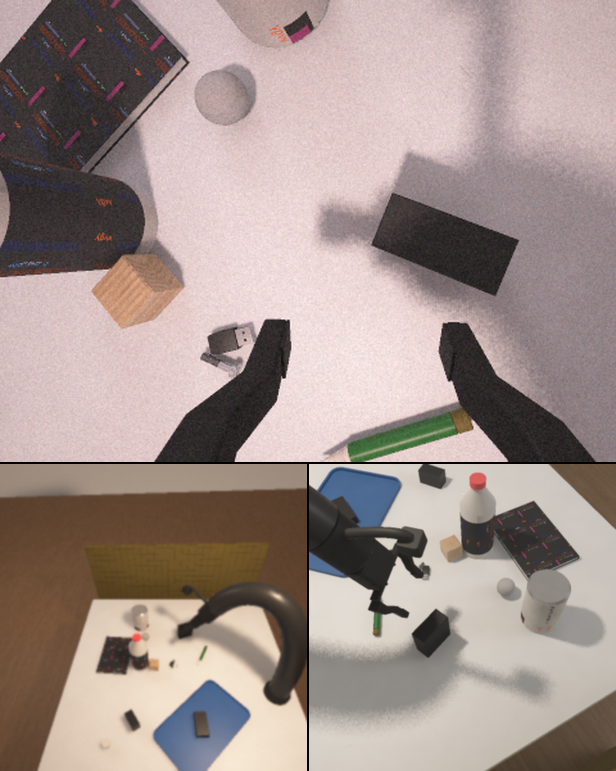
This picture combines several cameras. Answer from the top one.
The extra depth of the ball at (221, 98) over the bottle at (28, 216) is 1.9 inches.
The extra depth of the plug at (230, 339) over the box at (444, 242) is 3.8 inches.
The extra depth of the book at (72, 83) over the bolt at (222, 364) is 1.7 inches.
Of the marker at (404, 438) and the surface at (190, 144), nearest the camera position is the marker at (404, 438).
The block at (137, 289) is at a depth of 10.5 inches.
